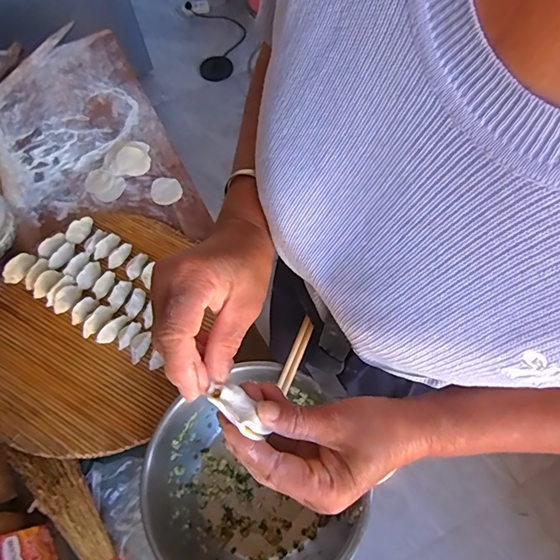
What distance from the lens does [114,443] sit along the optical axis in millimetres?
612

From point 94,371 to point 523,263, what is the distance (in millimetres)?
624

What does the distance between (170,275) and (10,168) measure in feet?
2.556

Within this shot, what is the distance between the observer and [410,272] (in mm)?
234

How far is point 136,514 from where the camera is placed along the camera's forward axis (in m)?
0.600

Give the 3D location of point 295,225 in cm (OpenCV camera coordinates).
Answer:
(1.0, -3.4, 27.9)

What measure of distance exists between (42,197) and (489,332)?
2.807 feet

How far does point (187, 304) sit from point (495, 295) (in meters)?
0.165

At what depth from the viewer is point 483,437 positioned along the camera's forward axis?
0.976 feet

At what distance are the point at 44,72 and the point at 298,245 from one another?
100.2 cm

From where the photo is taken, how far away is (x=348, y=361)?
441 millimetres

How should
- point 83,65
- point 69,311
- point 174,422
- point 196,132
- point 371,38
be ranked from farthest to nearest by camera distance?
point 196,132 > point 83,65 > point 69,311 > point 174,422 > point 371,38

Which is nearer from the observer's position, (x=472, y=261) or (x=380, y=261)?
(x=472, y=261)

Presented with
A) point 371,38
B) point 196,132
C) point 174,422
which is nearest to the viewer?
point 371,38

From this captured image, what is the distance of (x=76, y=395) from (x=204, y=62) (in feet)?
5.189

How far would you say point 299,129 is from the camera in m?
0.254

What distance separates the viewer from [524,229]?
0.627 ft

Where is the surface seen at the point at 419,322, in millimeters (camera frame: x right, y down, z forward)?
(75, 23, 237)

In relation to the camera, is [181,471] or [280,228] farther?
[181,471]

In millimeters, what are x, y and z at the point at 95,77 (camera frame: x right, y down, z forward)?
(-412, -452, 992)

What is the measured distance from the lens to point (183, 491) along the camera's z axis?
60.3 centimetres

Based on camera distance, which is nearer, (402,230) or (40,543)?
(402,230)

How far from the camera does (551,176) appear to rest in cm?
17.5
